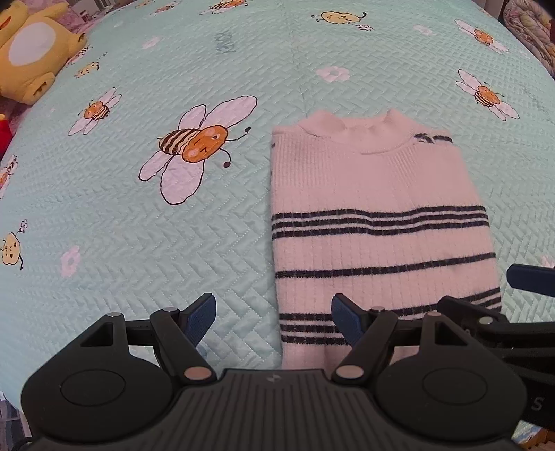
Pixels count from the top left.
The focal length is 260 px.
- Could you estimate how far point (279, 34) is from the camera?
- 40.5cm
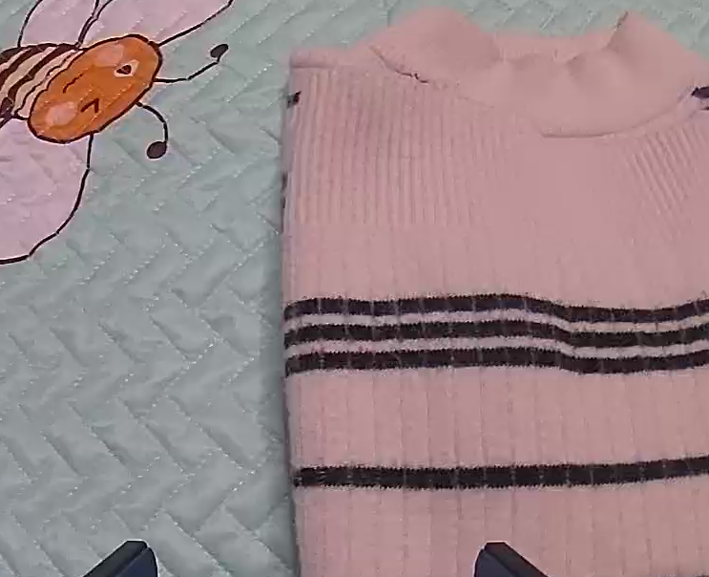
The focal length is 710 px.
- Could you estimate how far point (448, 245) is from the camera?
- 22.4cm
